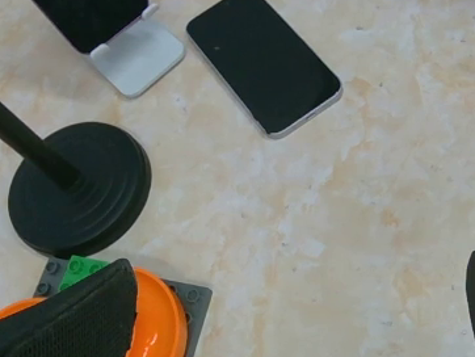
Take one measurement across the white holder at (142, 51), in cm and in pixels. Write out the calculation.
True size ≈ 6.5 cm
Edge pixels: (108, 78), (168, 32)
Size in pixels = √((168 - 108)² + (78 - 32)²) = 76 px
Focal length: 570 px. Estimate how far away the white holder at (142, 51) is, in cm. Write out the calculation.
Depth = focal length × true size / size in pixels = 570 × 6.5 / 76 = 48.8 cm
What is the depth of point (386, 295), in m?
0.364
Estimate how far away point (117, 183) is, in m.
0.421
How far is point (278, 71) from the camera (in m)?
0.450
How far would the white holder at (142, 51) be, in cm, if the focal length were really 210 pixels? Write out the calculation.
Depth = focal length × true size / size in pixels = 210 × 6.5 / 76 = 18.0 cm
